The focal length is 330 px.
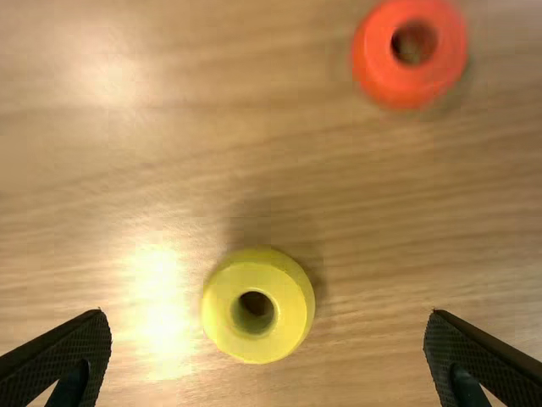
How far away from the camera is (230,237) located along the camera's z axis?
155mm

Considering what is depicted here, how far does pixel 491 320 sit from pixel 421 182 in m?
0.070

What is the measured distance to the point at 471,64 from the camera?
14.1 centimetres

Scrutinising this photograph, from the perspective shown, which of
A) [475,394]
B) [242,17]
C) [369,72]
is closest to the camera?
[475,394]

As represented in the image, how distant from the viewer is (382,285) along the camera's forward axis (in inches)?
5.91

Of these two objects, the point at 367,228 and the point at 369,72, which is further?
the point at 367,228

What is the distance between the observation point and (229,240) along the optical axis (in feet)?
0.510

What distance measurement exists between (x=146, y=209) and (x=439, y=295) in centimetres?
14.2

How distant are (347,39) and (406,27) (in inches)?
1.07

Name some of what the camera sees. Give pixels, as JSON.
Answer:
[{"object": "orange ring", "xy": [410, 52]}, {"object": "yellow ring", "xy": [257, 307]}]

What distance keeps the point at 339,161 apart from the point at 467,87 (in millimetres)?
64

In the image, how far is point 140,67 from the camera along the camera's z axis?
15.4 centimetres

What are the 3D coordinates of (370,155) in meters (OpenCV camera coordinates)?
(0.047, -0.022, 0.147)

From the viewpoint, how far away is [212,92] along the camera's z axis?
0.497 feet

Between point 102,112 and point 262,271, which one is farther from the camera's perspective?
point 102,112

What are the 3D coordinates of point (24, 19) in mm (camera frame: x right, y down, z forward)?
(-116, -89, 157)

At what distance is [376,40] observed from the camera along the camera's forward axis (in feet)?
0.410

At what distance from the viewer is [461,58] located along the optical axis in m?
0.122
